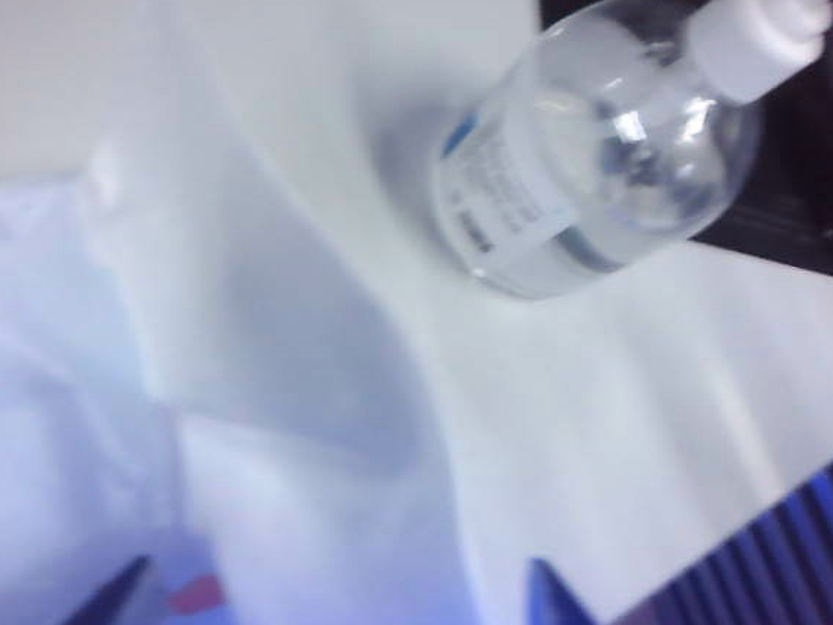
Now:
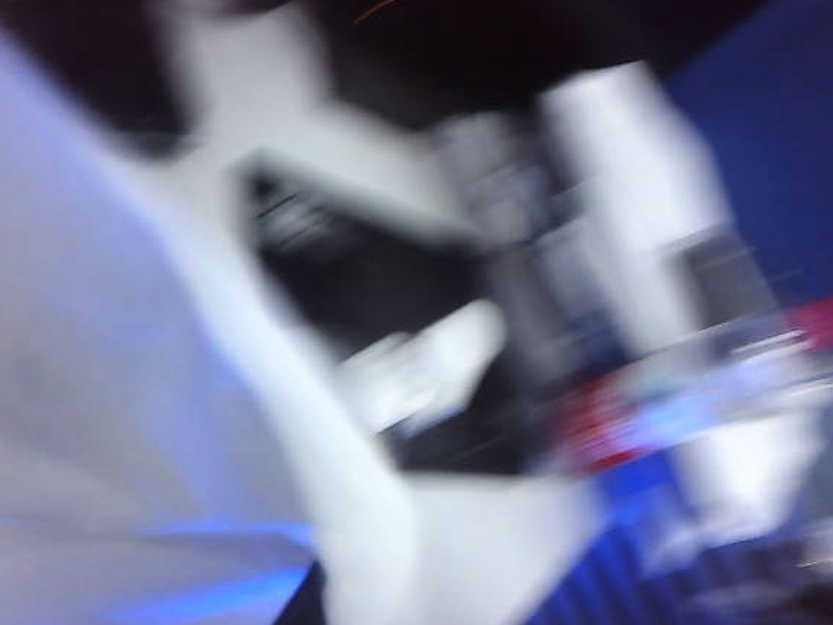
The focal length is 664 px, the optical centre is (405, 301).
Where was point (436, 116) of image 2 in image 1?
out of view
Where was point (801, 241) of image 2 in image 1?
out of view
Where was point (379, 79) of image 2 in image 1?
out of view
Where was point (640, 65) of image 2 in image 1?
out of view
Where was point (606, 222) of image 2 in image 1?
out of view
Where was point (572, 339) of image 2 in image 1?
out of view
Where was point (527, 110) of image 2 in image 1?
out of view
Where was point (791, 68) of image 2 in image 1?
out of view
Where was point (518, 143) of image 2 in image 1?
out of view
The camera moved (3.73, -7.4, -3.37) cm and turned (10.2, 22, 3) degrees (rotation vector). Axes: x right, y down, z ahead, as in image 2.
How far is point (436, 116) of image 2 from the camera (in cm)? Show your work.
Same point in image 1: out of view, so can't triangulate
Estimated depth ≈ 60.8 cm
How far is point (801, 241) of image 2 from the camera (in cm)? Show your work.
Same point in image 1: out of view, so can't triangulate
Estimated depth ≈ 63.1 cm
